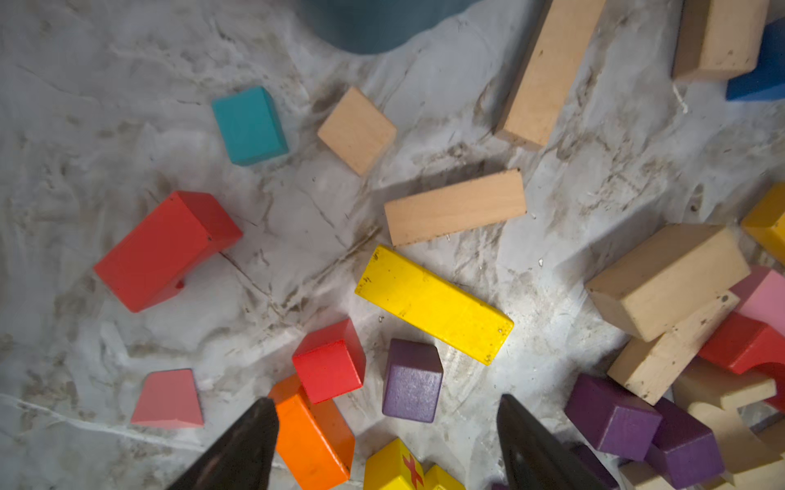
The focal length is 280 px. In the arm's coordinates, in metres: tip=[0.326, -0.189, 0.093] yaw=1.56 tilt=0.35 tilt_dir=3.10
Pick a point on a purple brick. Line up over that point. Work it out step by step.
Purple brick: pixel (412, 385)
Going straight down, the gripper lands at: (387, 323)
Offset right in the image ≈ 0.013 m
Offset up in the image ≈ -0.023 m
Image right, in the arm's axes = (cos(yaw), sin(yaw)) = (cos(1.56), sin(1.56)) = (0.011, 1.000)
Image up, in the arm's axes = (-sin(yaw), cos(yaw)) = (-1.000, 0.011)
Move = offset right * image right + offset up * image up = 0.013 * (0.011, 1.000) + (-0.023) * (-1.000, 0.011) = (0.023, 0.013) m
Target = tip + move = (0.326, -0.189) + (0.023, 0.013) = (0.349, -0.176) m
Distance to move = sqrt(0.023^2 + 0.013^2) = 0.026 m
Already lined up (within 0.02 m)? 0.026 >= 0.02, so no
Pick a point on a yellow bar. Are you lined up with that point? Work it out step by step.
Yellow bar: pixel (396, 284)
Going straight down, the gripper lands at: (387, 323)
Offset right in the image ≈ 0.005 m
Offset up in the image ≈ 0.026 m
Image right, in the arm's axes = (cos(yaw), sin(yaw)) = (cos(1.56), sin(1.56)) = (0.011, 1.000)
Image up, in the arm's axes = (-sin(yaw), cos(yaw)) = (-1.000, 0.011)
Move = offset right * image right + offset up * image up = 0.005 * (0.011, 1.000) + 0.026 * (-1.000, 0.011) = (-0.026, 0.005) m
Target = tip + move = (0.326, -0.189) + (-0.026, 0.005) = (0.300, -0.184) m
Distance to move = sqrt((-0.026)^2 + 0.005^2) = 0.026 m
Lined up (within 0.02 m)? 0.026 >= 0.02, so no
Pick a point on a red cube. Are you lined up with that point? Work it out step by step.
Red cube: pixel (328, 358)
Going straight down, the gripper lands at: (387, 323)
Offset right in the image ≈ -0.032 m
Offset up in the image ≈ -0.008 m
Image right, in the arm's axes = (cos(yaw), sin(yaw)) = (cos(1.56), sin(1.56)) = (0.011, 1.000)
Image up, in the arm's axes = (-sin(yaw), cos(yaw)) = (-1.000, 0.011)
Move = offset right * image right + offset up * image up = -0.032 * (0.011, 1.000) + (-0.008) * (-1.000, 0.011) = (0.008, -0.032) m
Target = tip + move = (0.326, -0.189) + (0.008, -0.032) = (0.334, -0.221) m
Distance to move = sqrt(0.008^2 + (-0.032)^2) = 0.033 m
Lined up (within 0.02 m)? 0.033 >= 0.02, so no
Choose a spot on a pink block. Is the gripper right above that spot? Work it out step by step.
Pink block: pixel (167, 405)
Going straight down, the gripper lands at: (387, 323)
Offset right in the image ≈ -0.138 m
Offset up in the image ≈ -0.048 m
Image right, in the arm's axes = (cos(yaw), sin(yaw)) = (cos(1.56), sin(1.56)) = (0.011, 1.000)
Image up, in the arm's axes = (-sin(yaw), cos(yaw)) = (-1.000, 0.011)
Move = offset right * image right + offset up * image up = -0.138 * (0.011, 1.000) + (-0.048) * (-1.000, 0.011) = (0.046, -0.139) m
Target = tip + move = (0.326, -0.189) + (0.046, -0.139) = (0.372, -0.328) m
Distance to move = sqrt(0.046^2 + (-0.139)^2) = 0.146 m
Lined up (within 0.02 m)? 0.146 >= 0.02, so no
